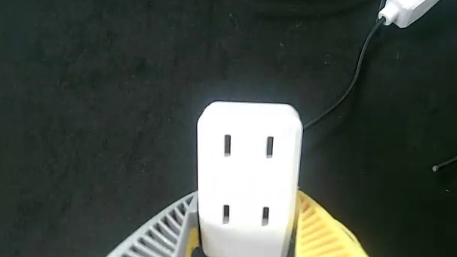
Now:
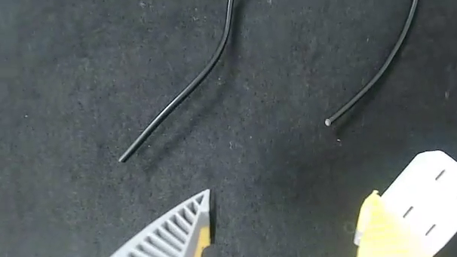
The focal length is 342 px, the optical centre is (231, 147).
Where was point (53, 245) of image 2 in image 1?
hidden
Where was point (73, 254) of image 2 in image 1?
hidden
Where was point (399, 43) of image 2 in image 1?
out of view
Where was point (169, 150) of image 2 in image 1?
hidden
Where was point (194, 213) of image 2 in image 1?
on the gripper
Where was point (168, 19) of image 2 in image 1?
[302, 60]
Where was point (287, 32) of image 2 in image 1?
[409, 86]
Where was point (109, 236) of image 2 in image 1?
hidden
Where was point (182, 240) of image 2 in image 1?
on the gripper
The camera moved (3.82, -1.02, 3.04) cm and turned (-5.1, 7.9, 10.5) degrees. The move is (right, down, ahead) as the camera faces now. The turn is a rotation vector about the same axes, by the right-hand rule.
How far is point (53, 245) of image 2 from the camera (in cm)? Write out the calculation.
Match in image 1: hidden, so can't triangulate
Estimated depth ≈ 18.3 cm
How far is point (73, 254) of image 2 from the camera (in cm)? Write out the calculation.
Match in image 1: hidden, so can't triangulate
Estimated depth ≈ 18.1 cm
